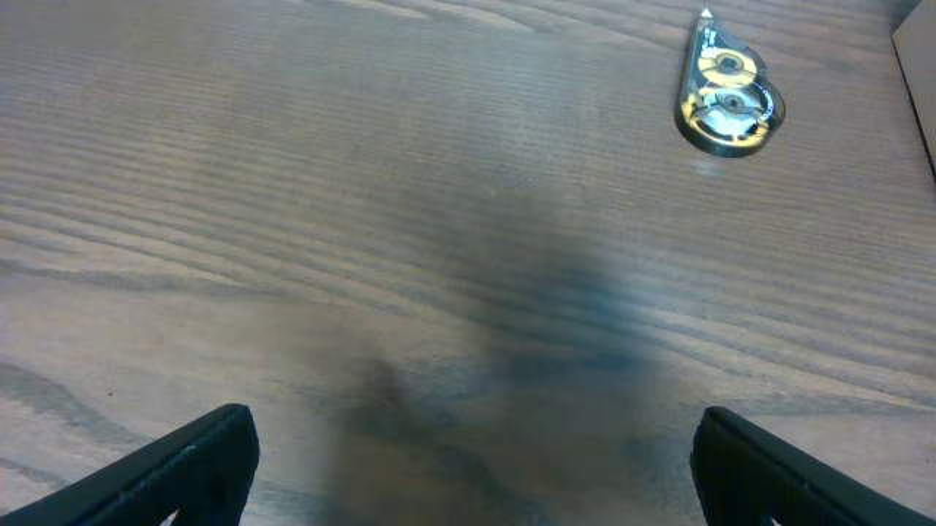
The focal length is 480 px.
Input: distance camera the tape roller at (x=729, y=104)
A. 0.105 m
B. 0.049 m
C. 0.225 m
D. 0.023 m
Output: C
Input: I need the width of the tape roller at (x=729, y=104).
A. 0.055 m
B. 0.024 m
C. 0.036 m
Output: A
